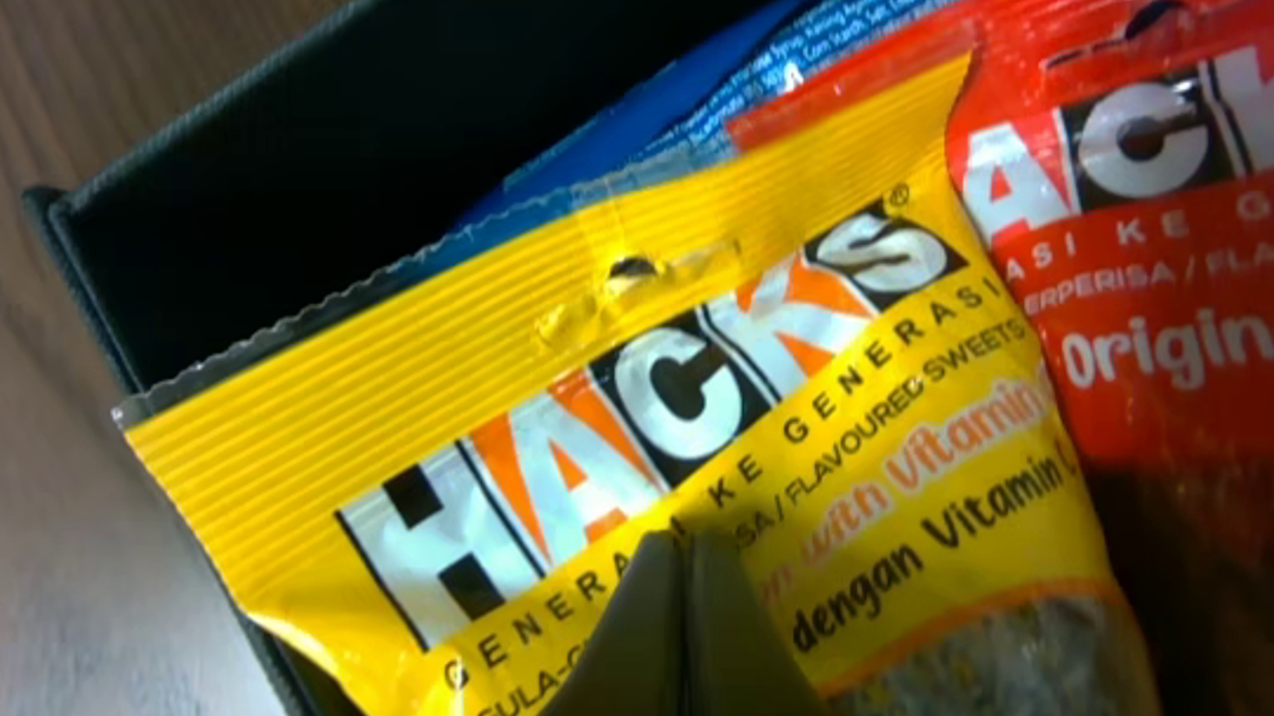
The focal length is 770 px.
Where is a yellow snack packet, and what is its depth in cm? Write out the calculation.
Position in the image: (735, 359)
Opposite edges: (268, 627), (1051, 396)
Size in pixels = √((1051 − 268)² + (627 − 396)²) = 816 px
True size ≈ 9.9 cm
Distance from the camera = focal length × true size / size in pixels = 770 × 9.9 / 816 = 9.3 cm
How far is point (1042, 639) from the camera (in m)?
0.081
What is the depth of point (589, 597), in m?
0.090
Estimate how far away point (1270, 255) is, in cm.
9.1
